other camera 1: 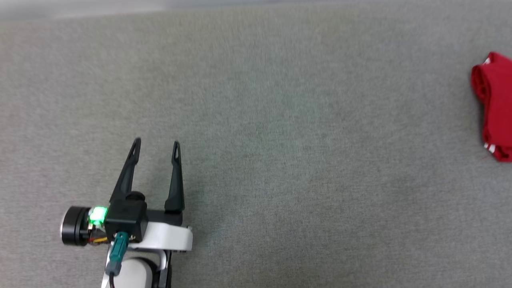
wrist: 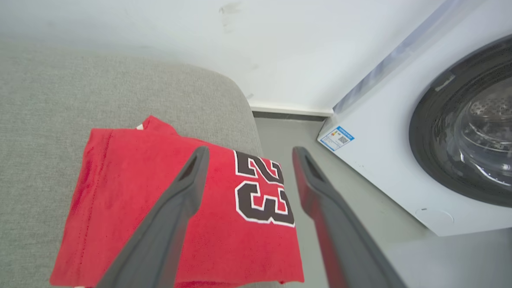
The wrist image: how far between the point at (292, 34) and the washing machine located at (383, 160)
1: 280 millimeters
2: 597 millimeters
2: 597 millimeters
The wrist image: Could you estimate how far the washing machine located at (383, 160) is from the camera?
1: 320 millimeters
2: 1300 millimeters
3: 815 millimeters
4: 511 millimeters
3: 815 millimeters
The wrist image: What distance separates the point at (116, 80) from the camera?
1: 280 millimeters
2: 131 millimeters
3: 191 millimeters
1: 280 millimeters
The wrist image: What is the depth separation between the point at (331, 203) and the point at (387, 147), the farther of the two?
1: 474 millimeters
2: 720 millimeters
2: 720 millimeters
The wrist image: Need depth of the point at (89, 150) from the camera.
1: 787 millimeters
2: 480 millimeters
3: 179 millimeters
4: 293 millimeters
3: 179 millimeters
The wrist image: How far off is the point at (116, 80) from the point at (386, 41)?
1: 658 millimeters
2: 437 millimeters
1: 658 millimeters
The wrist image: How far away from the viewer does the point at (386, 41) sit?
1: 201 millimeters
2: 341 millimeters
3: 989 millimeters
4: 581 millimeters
4: 581 millimeters
